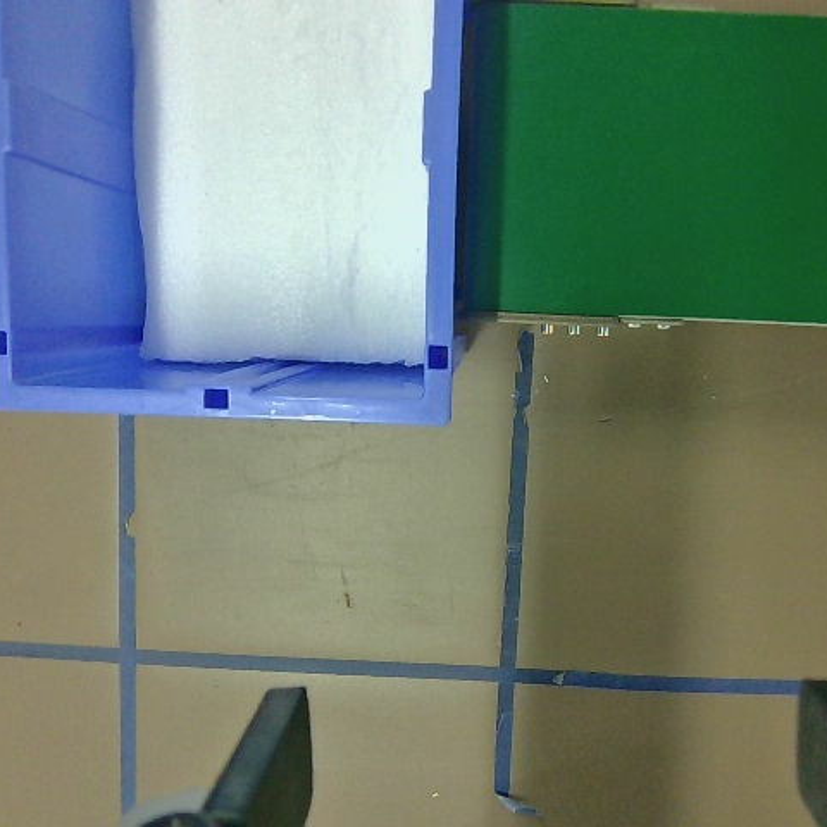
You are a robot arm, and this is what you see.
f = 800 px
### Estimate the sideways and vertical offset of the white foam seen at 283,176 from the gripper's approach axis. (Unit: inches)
Go 4.9 inches left and 6.1 inches up.

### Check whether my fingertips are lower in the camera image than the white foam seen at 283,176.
Yes.

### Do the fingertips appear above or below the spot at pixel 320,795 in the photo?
The fingertips appear above the spot at pixel 320,795 in the photo.

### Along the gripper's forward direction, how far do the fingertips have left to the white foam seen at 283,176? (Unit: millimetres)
291 millimetres from the fingertips.

